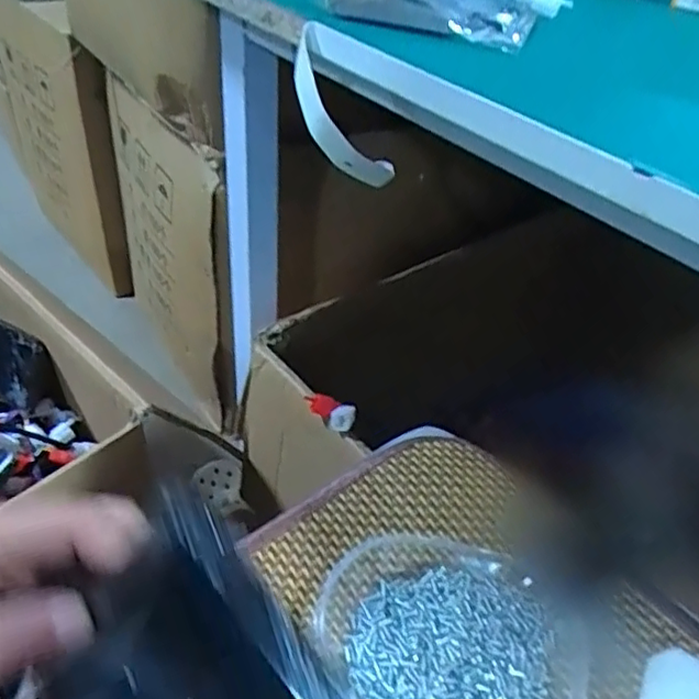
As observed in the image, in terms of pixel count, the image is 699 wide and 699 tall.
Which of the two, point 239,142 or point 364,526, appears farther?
point 239,142

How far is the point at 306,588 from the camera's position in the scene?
1.309ft

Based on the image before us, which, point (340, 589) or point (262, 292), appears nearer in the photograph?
point (340, 589)

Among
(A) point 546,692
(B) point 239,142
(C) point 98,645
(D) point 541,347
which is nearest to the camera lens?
(C) point 98,645

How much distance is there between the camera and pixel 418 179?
0.979 meters

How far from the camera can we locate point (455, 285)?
1014mm

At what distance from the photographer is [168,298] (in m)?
1.128

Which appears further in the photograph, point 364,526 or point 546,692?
point 364,526

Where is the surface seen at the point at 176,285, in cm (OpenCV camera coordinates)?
(-28.6, -10.6, 109.3)

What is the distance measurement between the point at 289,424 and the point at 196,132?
42.4 cm

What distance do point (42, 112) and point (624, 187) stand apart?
149.8 cm

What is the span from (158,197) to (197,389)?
426 millimetres

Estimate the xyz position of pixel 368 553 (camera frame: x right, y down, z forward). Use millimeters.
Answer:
(12, 127, 413)

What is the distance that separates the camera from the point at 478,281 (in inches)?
40.17

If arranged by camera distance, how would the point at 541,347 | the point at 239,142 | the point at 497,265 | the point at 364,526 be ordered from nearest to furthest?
the point at 364,526, the point at 239,142, the point at 497,265, the point at 541,347

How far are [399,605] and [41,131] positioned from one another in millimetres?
1569

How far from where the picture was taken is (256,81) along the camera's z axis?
660 mm

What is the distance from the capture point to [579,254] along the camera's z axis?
3.329 ft

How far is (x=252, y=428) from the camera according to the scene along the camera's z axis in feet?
2.552

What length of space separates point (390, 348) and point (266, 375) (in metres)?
0.429

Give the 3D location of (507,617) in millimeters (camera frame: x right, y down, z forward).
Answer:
(94, 160, 396)

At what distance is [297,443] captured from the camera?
2.343ft

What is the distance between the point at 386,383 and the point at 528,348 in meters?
0.250
